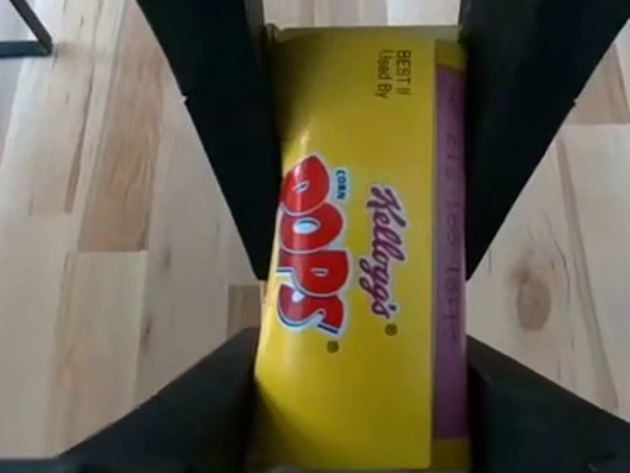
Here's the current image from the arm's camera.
Distance of the spot at pixel <73, 255> from the lens?
A) 289 mm
B) 139 mm
A
Distance of the spot at pixel <416, 95> from the lens?
A) 82 mm
B) 241 mm
C) 141 mm
A
Distance of the spot at pixel <154, 54> from the lens?
A) 333 mm
B) 705 mm
C) 157 mm
D) 1492 mm
A
Distance of the spot at pixel <252, 200> from the lens?
A) 154 mm
B) 87 mm
B
Distance of the spot at pixel <159, 120> from the lens?
A) 317 mm
B) 1061 mm
C) 1943 mm
D) 580 mm
A
